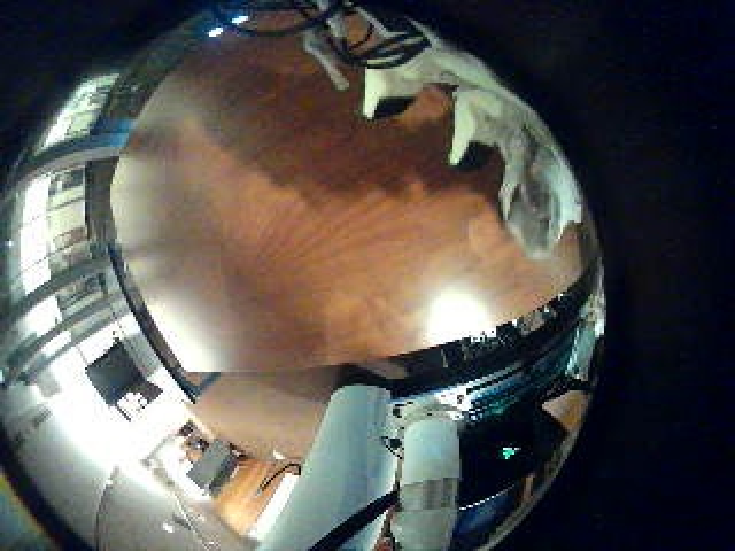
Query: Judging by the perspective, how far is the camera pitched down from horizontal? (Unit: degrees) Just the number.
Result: 75
